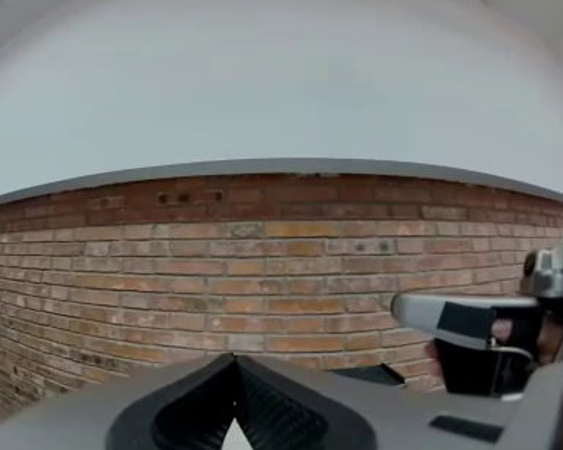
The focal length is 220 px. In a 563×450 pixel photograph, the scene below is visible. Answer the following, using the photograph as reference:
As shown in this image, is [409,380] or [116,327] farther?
[409,380]

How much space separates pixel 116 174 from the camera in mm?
578

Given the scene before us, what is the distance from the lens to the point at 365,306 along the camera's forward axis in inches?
26.93

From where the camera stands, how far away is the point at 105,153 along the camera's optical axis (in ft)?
1.85

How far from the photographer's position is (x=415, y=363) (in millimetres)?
658

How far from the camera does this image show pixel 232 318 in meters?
0.63

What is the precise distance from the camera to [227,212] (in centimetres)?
70.7

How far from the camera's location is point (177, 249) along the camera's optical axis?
66.4 centimetres

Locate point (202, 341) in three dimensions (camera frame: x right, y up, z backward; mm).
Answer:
(-239, -369, -607)

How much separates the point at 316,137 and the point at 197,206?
1.408 ft

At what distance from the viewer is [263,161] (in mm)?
621

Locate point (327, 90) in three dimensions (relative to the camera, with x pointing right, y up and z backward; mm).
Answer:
(157, 429, -675)

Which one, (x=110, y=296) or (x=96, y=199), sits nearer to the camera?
(x=110, y=296)

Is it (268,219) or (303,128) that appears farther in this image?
(268,219)

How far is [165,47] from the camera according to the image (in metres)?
0.68

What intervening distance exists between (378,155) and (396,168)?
0.303 ft

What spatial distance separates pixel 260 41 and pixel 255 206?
0.62 meters

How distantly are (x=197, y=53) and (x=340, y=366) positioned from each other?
1187mm

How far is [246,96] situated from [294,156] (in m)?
0.26

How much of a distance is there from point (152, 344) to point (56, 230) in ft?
2.09

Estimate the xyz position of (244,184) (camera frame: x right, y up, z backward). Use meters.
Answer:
(-0.120, 0.137, -0.733)
